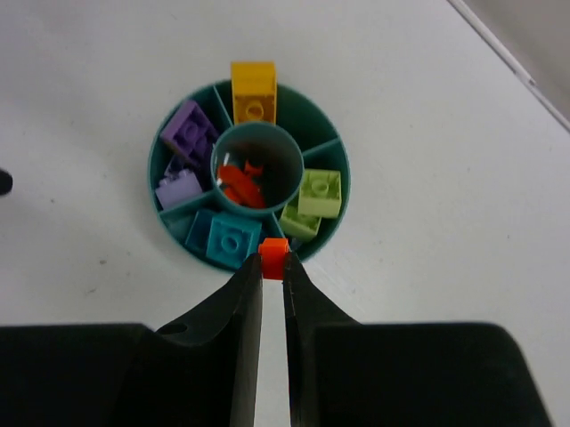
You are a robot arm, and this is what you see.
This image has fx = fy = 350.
Question: What's the camera's distance to the spot at column 237, row 391? A rough figure will do. Tell me briefly.
Answer: Estimated at 7 cm.

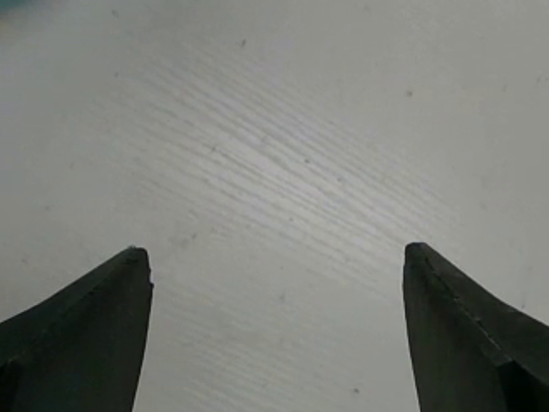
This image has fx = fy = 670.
Question: What's the camera's distance to the spot at column 334, row 19? A rough figure will do. Tell me briefly.
Answer: Estimated at 33 cm.

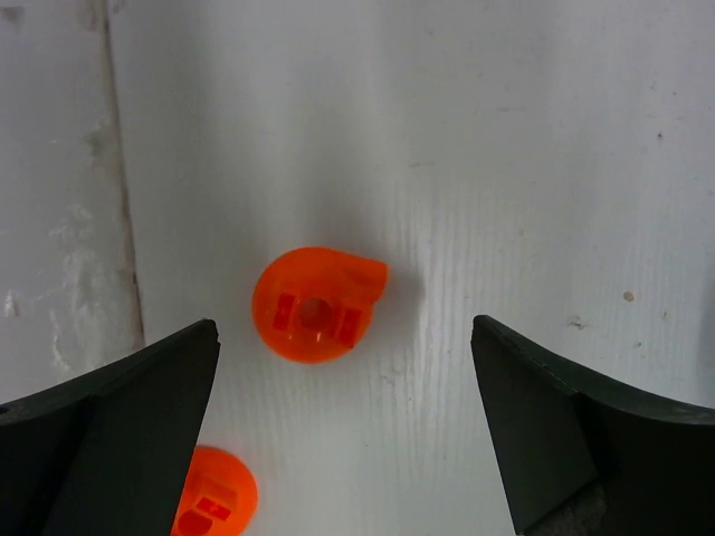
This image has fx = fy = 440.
Question: What's the camera's distance to the spot at column 368, row 503? A rough figure will do. Tell me briefly.
Answer: Estimated at 19 cm.

